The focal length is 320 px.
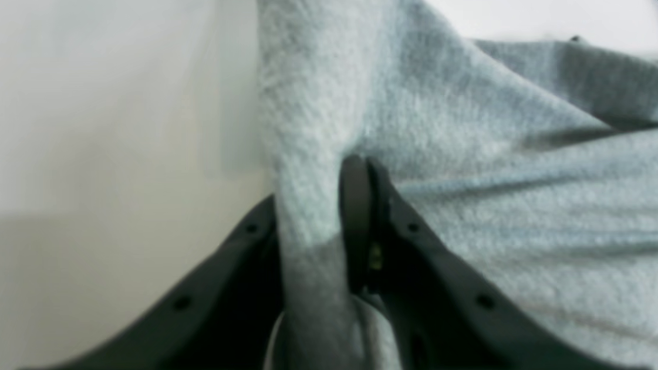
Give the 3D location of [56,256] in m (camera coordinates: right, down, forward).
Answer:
(-0.091, 0.024, 0.107)

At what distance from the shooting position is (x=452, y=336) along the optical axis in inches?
2.41

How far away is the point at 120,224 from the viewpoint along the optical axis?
0.360 ft

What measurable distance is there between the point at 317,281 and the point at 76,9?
12.4 centimetres

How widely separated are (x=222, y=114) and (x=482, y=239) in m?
0.115

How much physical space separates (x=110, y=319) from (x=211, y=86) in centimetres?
8.7

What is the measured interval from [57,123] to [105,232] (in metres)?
0.040

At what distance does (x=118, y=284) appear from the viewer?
0.109 m

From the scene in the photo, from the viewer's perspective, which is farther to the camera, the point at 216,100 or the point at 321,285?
the point at 216,100

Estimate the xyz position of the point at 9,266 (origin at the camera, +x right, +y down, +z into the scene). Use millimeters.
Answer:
(-104, 27, 104)

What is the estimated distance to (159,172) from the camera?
112 mm

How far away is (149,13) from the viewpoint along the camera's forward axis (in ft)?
0.381

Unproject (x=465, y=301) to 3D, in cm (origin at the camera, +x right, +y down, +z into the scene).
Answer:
(2.7, 2.3, 6.0)

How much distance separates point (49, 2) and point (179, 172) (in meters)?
0.073

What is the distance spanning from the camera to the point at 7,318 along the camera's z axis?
10.3 cm

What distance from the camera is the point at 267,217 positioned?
0.094m

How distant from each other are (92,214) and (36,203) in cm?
1.8

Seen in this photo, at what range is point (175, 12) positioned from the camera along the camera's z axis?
118 millimetres

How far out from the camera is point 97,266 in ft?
0.356
